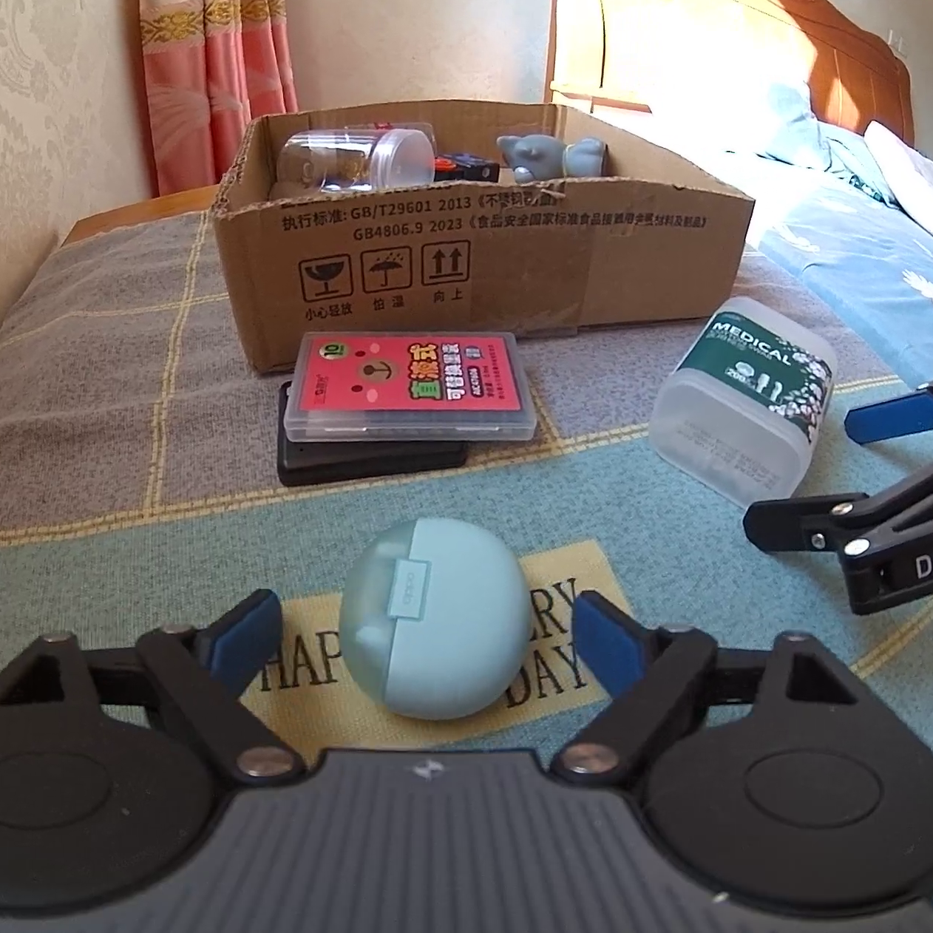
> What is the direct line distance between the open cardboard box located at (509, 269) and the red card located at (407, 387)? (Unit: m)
about 0.073m
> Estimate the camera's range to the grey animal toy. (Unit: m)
about 0.327m
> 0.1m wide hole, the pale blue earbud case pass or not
yes
